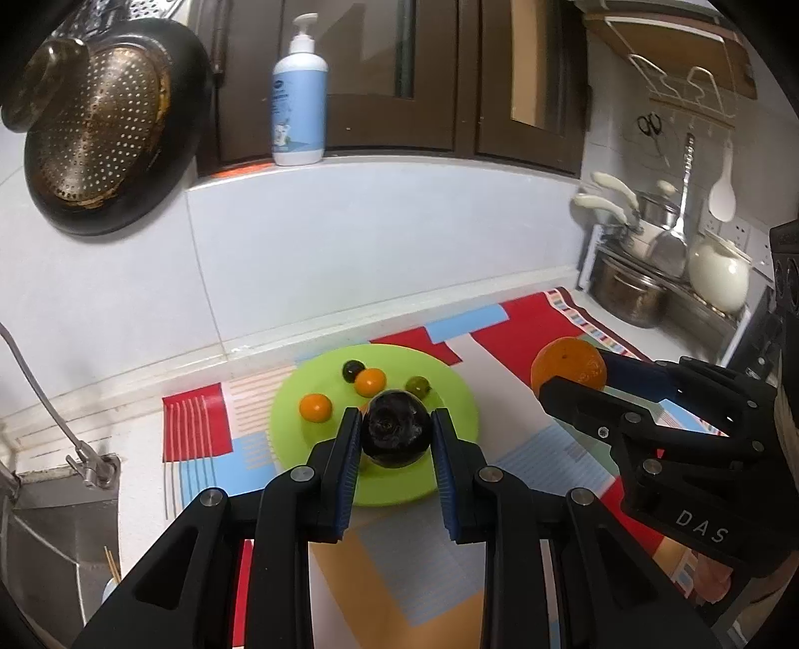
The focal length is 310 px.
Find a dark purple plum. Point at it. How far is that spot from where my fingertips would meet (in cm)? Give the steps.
Where the fingertips would meet: pixel (395, 418), depth ≈ 13.1 cm
Dark purple plum: pixel (396, 436), depth ≈ 10.7 cm
Ahead = object depth - fingertip depth = 10.7 - 13.1 = -2.4 cm
Right of the fingertips ≈ 0.1 cm
Down from the fingertips ≈ 0.1 cm
Distance = sqrt(ahead^2 + right^2 + down^2) = sqrt((-2.4)^2 + 0.1^2 + 0.1^2) = 2.4 cm
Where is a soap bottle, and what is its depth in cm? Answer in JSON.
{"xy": [299, 95], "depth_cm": 22.5}
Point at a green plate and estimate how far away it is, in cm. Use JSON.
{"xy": [457, 394], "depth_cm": 33.6}
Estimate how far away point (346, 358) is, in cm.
37.7
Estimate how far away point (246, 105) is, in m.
0.25
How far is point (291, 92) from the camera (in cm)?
22.1
